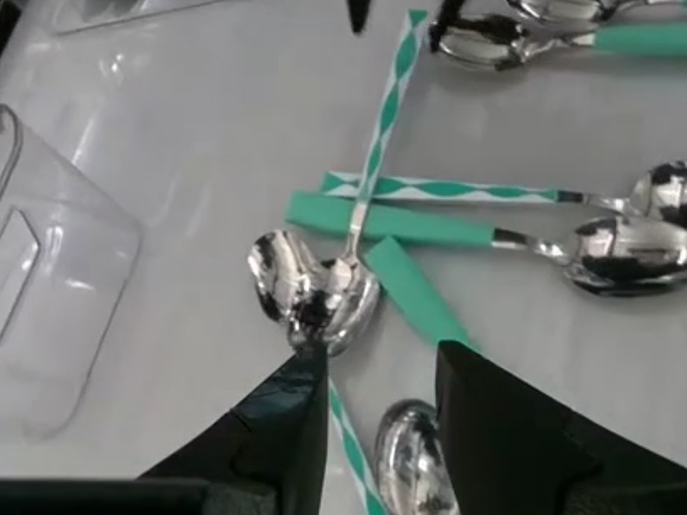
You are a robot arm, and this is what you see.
(1) Is the silver spoon bowl located at 407,458 or is pixel 135,465 the farther one from the camera?
Solution: Pixel 135,465.
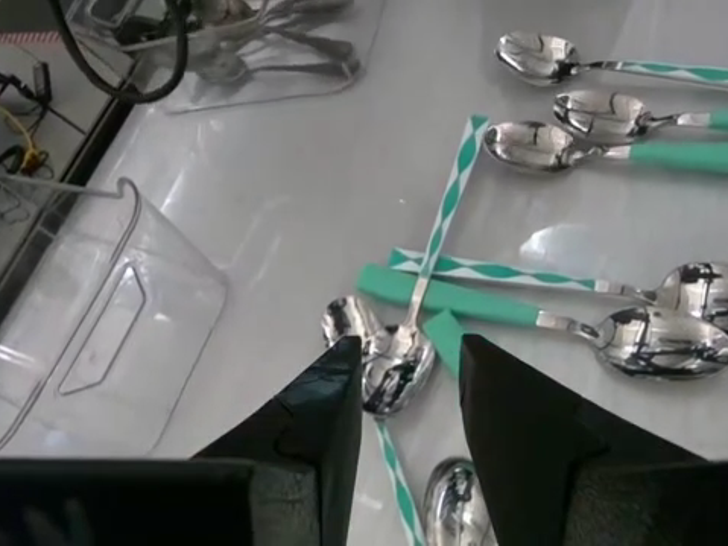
(2) Is the spoon bowl located at 397,371 or is pixel 172,79 the farther one from the camera?
Solution: Pixel 172,79.
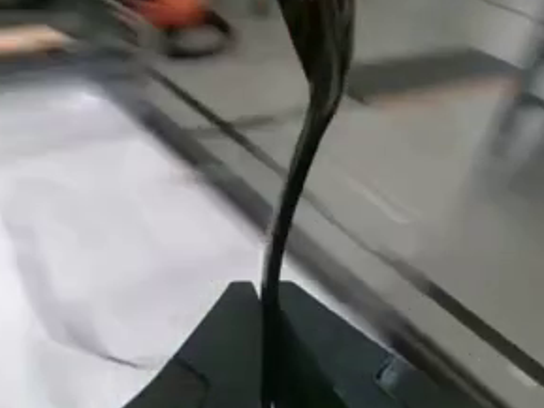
(3) Is pixel 415,38 or is pixel 288,121 the farther one from the camera?
Solution: Pixel 415,38.
